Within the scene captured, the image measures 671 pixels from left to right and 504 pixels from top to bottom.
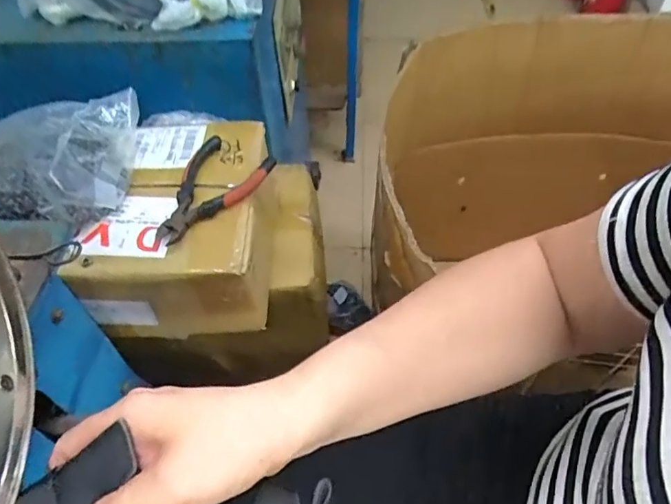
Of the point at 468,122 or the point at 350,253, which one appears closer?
the point at 468,122

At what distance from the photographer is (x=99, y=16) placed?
0.632 m

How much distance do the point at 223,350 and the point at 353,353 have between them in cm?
51.1

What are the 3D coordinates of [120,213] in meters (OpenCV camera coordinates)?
(-0.229, -0.041, 0.538)

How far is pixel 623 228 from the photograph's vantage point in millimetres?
283

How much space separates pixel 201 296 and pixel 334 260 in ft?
2.761

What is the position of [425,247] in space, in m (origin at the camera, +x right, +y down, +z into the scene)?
(0.229, -0.012, 1.307)

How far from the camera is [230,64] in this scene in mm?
656

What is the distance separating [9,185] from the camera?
0.503 m

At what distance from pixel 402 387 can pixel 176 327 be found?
1.159 feet

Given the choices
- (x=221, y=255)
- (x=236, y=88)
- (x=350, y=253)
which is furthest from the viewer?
(x=350, y=253)

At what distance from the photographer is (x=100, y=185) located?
1.675ft

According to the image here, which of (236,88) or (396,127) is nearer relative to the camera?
(236,88)

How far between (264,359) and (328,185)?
0.902 metres

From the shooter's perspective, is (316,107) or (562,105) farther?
(316,107)

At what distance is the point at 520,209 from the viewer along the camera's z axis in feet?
3.906

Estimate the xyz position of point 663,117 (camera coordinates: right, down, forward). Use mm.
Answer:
(772, -317, 1212)

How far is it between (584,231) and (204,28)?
20.62 inches

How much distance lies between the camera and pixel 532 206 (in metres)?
1.182

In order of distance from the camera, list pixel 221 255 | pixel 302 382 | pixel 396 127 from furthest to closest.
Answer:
pixel 396 127 → pixel 221 255 → pixel 302 382

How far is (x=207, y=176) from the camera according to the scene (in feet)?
1.865

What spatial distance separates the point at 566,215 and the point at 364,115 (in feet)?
2.153

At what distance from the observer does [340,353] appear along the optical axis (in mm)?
282
